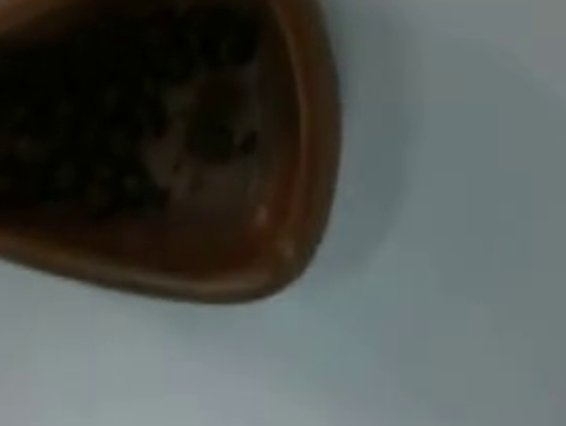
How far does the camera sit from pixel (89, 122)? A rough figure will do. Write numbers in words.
twenty-six centimetres
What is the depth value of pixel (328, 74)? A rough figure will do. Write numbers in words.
twenty-six centimetres
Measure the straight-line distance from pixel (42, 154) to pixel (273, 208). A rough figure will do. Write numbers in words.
five centimetres
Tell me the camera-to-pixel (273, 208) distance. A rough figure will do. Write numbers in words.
twenty-six centimetres
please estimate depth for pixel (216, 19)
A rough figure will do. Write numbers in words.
twenty-six centimetres
